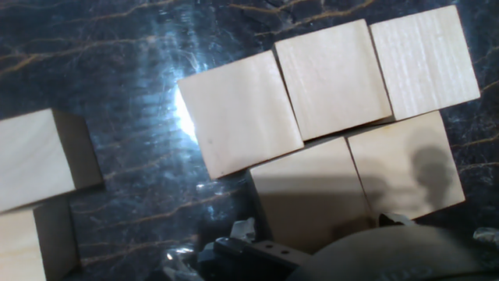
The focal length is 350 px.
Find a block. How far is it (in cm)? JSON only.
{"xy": [331, 72], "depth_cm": 21.0}
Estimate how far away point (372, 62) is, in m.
0.213
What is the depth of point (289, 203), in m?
0.205
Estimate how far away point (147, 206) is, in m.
0.253
